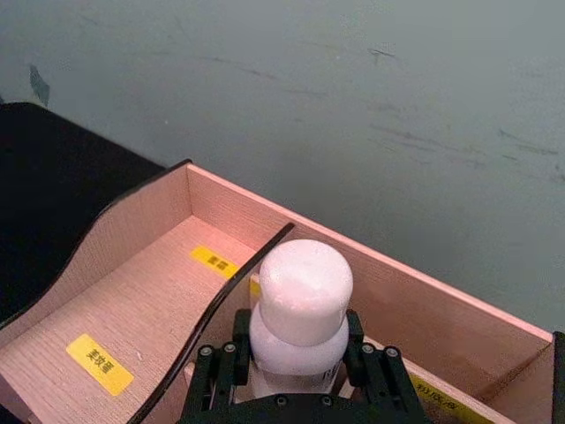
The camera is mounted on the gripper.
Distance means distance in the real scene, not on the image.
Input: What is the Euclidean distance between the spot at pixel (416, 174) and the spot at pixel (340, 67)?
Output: 116 millimeters or so.
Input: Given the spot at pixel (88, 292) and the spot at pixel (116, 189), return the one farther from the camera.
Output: The spot at pixel (116, 189), I'd say.
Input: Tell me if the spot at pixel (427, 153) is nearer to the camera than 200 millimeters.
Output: no
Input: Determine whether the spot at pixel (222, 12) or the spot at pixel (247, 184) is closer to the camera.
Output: The nearer one is the spot at pixel (222, 12).
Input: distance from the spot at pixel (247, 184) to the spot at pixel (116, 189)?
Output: 189 millimeters or so.
